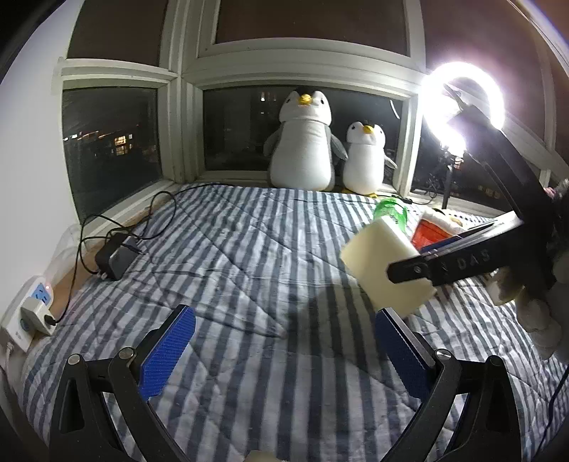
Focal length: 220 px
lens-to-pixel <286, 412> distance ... 13 cm.
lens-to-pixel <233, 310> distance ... 22 cm.
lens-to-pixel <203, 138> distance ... 64 cm.
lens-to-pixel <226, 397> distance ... 14 cm.
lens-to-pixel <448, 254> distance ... 11 cm.
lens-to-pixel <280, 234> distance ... 36 cm.
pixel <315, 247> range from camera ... 33 cm.
